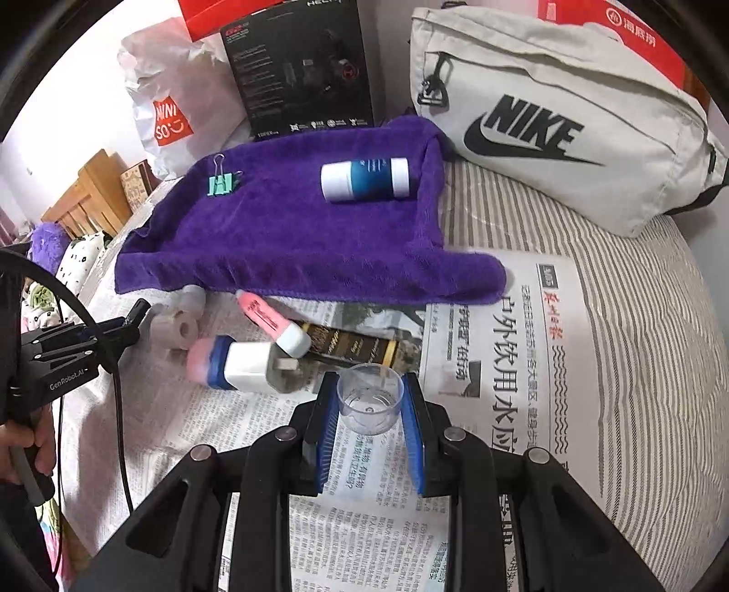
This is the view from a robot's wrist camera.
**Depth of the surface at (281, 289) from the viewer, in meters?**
0.193 meters.

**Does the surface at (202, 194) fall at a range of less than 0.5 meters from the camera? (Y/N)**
Y.

